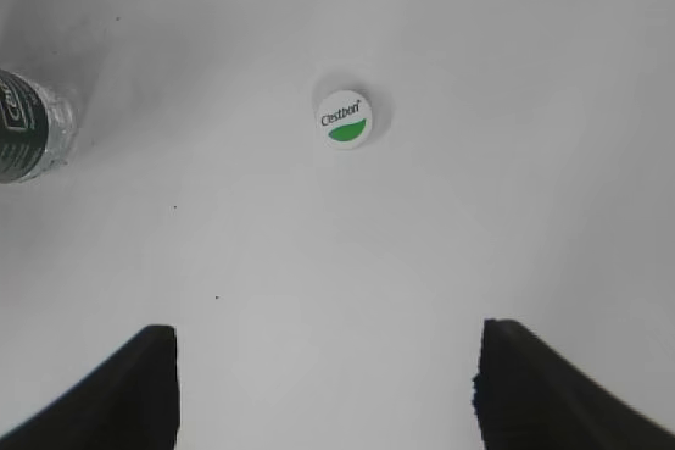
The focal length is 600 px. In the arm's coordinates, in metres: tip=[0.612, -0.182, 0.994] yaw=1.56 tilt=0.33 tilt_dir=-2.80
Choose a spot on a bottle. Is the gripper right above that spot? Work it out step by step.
Bottle: pixel (9, 129)
Spot straight below the gripper: (367, 243)
Gap right in the image ≈ -0.162 m
Gap up in the image ≈ 0.059 m
Image right, in the arm's axes = (cos(yaw), sin(yaw)) = (cos(1.56), sin(1.56)) = (0.011, 1.000)
Image up, in the arm's axes = (-sin(yaw), cos(yaw)) = (-1.000, 0.011)
Move = gap right × image right + gap up × image up = -0.162 × (0.011, 1.000) + 0.059 × (-1.000, 0.011) = (-0.061, -0.161) m
New position = tip + move = (0.612, -0.182) + (-0.061, -0.161) = (0.551, -0.343) m
Distance to move = √((-0.061)² + (-0.161)²) = 0.172 m
Lined up (within 0.02 m)? 0.172 ≥ 0.02, so no
